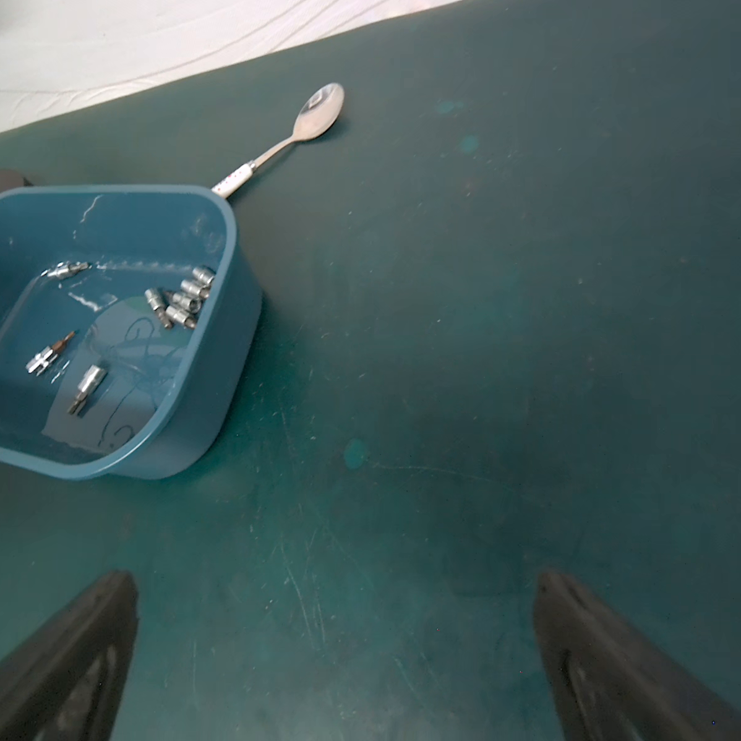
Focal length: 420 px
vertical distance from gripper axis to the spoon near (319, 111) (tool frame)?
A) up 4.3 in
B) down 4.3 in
A)
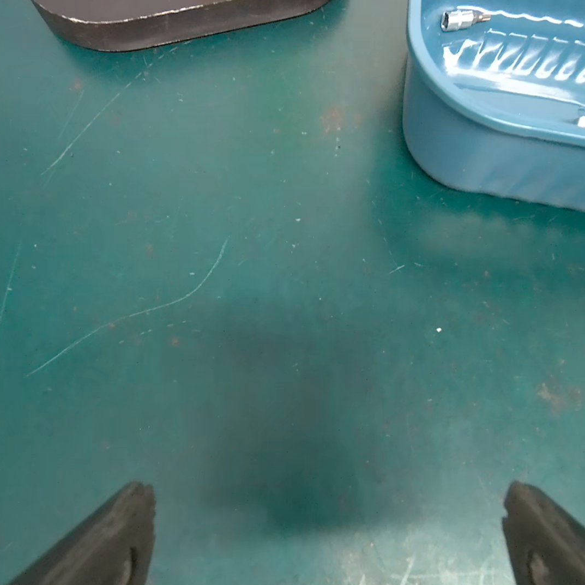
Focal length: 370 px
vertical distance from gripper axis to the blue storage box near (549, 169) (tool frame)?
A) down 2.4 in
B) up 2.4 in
B)
